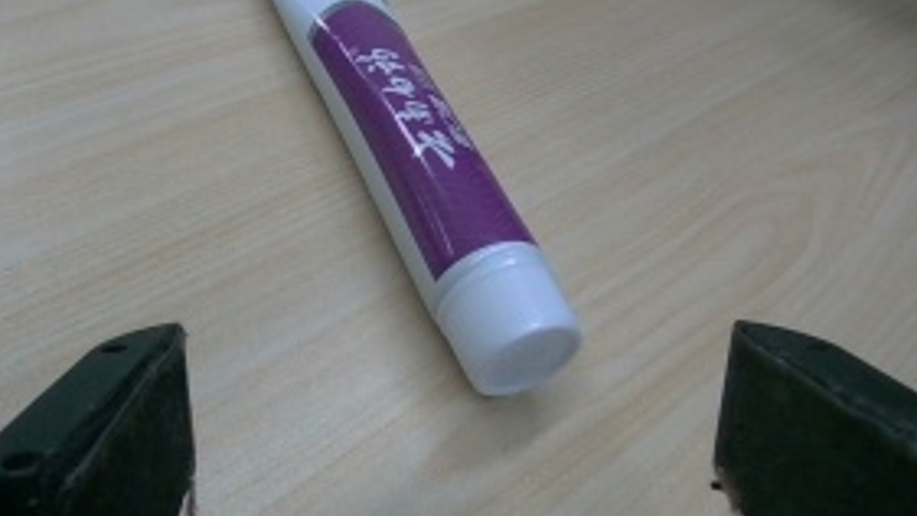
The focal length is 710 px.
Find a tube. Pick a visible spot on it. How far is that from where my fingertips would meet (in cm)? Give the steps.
Where the fingertips would meet: at (462, 357), depth ≈ 11.4 cm
Tube: at (471, 253), depth ≈ 15.8 cm
Forward = object depth - fingertip depth = 15.8 - 11.4 = 4.4 cm
Right of the fingertips ≈ 0.6 cm
Down from the fingertips ≈ -2.0 cm
Straight-line distance = √(forward² + right² + down²) = √(4.4² + 0.6² + (-2.0)²) = 4.9 cm
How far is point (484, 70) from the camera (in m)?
0.250
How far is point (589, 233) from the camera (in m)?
0.211
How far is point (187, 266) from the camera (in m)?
0.175
